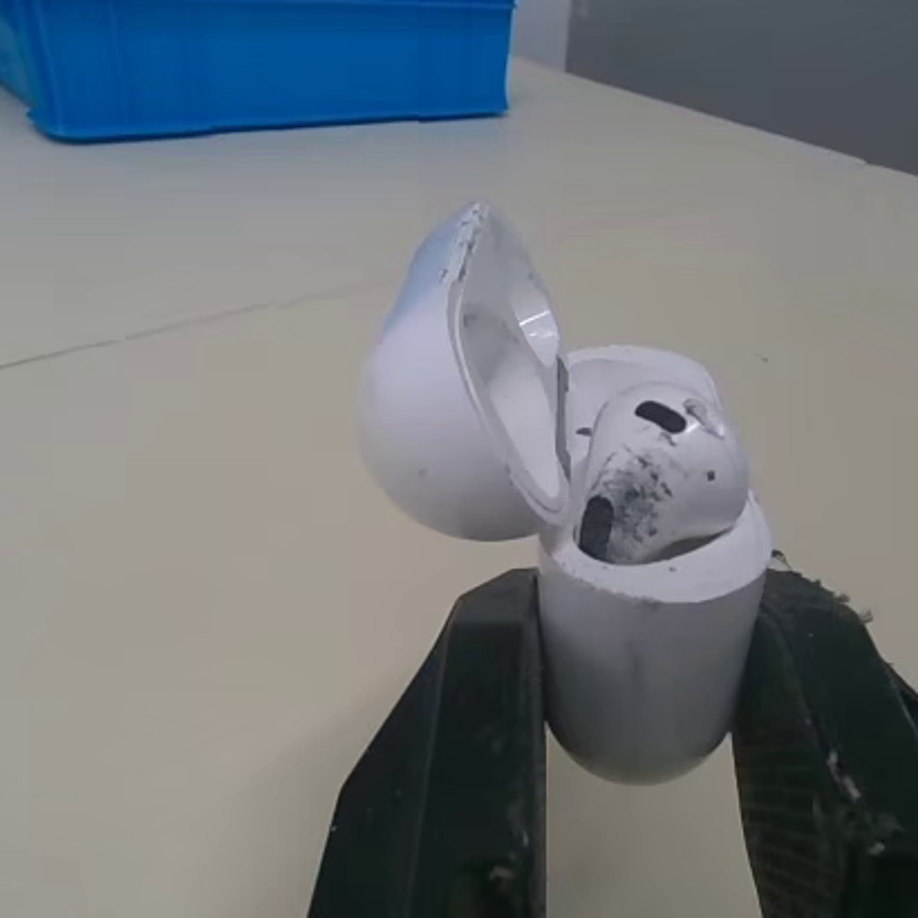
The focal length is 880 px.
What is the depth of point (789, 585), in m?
0.08
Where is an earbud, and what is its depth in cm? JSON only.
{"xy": [663, 484], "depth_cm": 7.2}
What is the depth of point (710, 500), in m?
0.07
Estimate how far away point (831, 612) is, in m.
0.08
